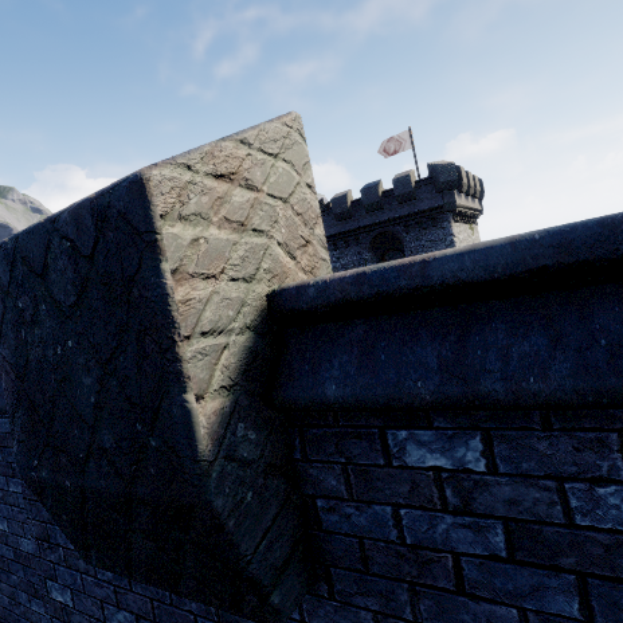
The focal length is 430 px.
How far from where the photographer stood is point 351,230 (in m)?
33.0

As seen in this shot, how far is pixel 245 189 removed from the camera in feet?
6.16

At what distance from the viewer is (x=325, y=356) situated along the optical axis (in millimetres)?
1754

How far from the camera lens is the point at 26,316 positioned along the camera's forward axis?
6.37 ft

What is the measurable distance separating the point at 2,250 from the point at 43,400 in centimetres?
75

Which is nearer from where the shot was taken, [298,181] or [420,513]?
[420,513]

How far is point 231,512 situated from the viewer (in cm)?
157

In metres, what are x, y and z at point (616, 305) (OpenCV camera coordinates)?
(0.88, -0.02, 1.28)

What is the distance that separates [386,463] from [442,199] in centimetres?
3008

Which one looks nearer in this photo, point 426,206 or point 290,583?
point 290,583

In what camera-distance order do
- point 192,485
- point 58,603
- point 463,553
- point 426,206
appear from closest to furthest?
point 192,485 < point 463,553 < point 58,603 < point 426,206

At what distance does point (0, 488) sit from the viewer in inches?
141

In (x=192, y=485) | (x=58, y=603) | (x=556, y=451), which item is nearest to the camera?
(x=556, y=451)

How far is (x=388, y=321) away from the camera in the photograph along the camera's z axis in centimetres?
167

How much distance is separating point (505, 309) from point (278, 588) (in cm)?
135

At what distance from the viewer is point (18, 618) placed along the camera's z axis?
3.71 meters

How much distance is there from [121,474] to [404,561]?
3.75 feet

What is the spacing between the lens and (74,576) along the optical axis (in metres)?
3.10

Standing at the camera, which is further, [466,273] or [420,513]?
[420,513]

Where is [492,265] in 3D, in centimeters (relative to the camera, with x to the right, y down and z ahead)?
(58, -15, 140)

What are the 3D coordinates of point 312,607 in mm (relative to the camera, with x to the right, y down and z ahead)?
(-1, 1301, 1989)

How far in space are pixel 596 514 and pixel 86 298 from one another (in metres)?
1.89

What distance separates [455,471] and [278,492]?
706 millimetres
